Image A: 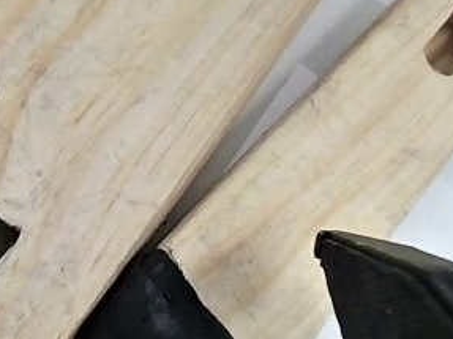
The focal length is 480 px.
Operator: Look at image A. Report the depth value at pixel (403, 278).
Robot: 7.4 centimeters
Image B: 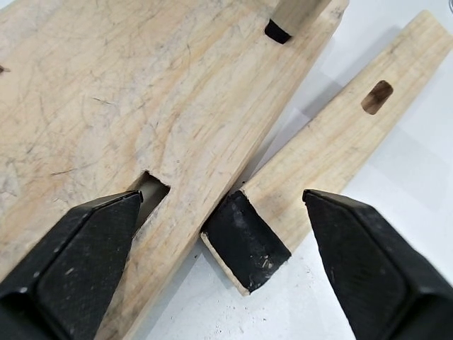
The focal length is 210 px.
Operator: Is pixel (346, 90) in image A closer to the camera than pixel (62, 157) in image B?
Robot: no
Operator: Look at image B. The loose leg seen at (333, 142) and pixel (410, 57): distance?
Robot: 9.0 centimeters
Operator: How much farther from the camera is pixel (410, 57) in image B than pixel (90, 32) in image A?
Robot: 2.6 centimeters
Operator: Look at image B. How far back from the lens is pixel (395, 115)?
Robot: 12.5 centimeters
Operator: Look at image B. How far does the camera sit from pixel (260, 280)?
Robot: 9.6 centimeters
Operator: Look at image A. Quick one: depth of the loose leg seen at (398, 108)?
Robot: 13.0 centimeters
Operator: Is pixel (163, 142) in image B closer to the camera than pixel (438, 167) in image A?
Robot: yes
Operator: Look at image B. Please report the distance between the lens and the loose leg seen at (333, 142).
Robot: 11.7 centimeters
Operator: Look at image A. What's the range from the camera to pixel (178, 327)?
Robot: 9.2 centimeters
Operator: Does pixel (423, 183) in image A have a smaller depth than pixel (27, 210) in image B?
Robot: no
